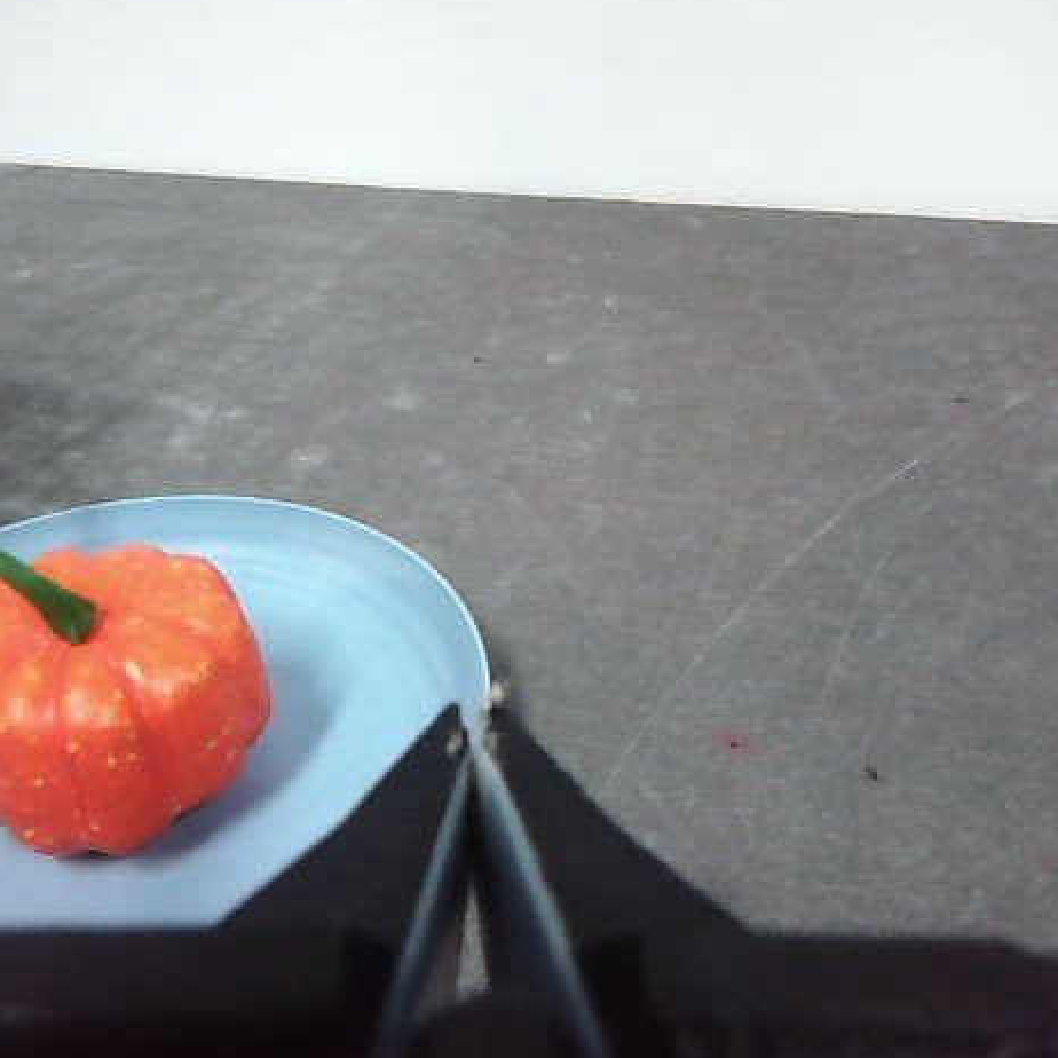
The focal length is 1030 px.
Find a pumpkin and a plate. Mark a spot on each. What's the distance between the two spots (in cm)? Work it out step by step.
Pumpkin: pixel (101, 695), depth: about 23.5 cm
Plate: pixel (340, 601), depth: about 33.8 cm
Offset in the image plane: about 4.3 cm
Depth offset = 33.8 - 23.5 = 10.3 cm
Distance = sqrt(offset in the image plane^2 + depth offset^2) = sqrt(4.3^2 + 10.3^2) = 11.2 cm
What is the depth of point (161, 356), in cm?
51.7
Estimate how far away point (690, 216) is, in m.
0.70
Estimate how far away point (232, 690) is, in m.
0.25
